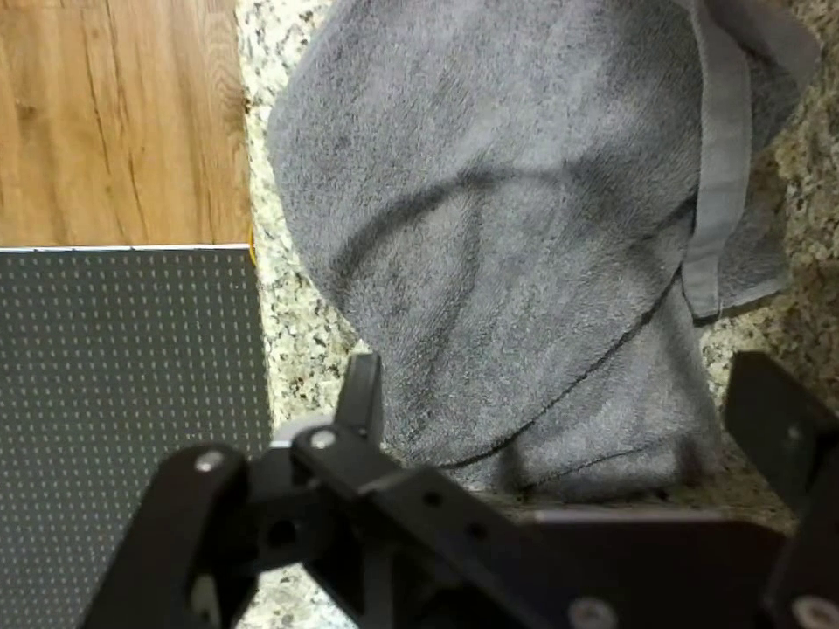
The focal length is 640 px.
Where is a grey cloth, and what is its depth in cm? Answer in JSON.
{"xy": [502, 141], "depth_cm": 37.9}
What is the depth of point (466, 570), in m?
0.078
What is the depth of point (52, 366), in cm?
134.9
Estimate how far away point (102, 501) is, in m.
1.448
